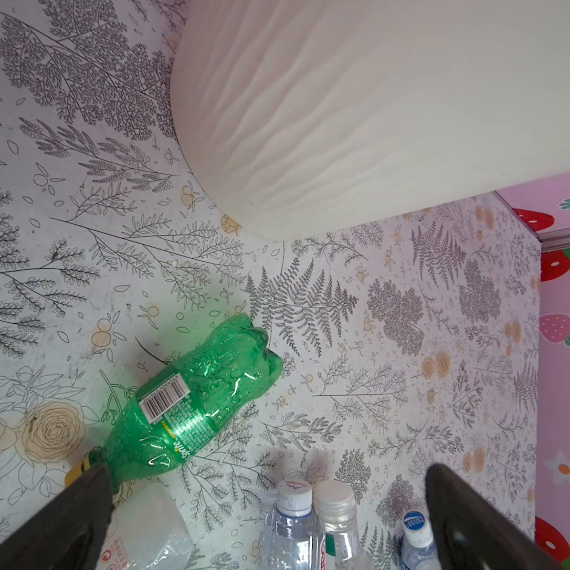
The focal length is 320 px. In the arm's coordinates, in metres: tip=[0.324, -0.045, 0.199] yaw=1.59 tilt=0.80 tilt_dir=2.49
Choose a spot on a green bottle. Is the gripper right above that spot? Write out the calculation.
Green bottle: pixel (187, 401)
Spot straight below the gripper: (152, 406)
Offset right in the picture ~ 0.020 m
Offset up in the picture ~ 0.003 m
Picture right, in the arm's axes = (cos(yaw), sin(yaw)) = (cos(1.59), sin(1.59)) = (-0.019, 1.000)
Picture up, in the arm's axes = (-sin(yaw), cos(yaw)) = (-1.000, -0.019)
Move = offset right * picture right + offset up * picture up = 0.020 * (-0.019, 1.000) + 0.003 * (-1.000, -0.019) = (-0.003, 0.020) m
New position = tip + move = (0.324, -0.045) + (-0.003, 0.020) = (0.321, -0.025) m
Length of the move = sqrt((-0.003)**2 + 0.020**2) = 0.02022 m
Lined up (within 0.02 m)? 0.02022 >= 0.02, so no
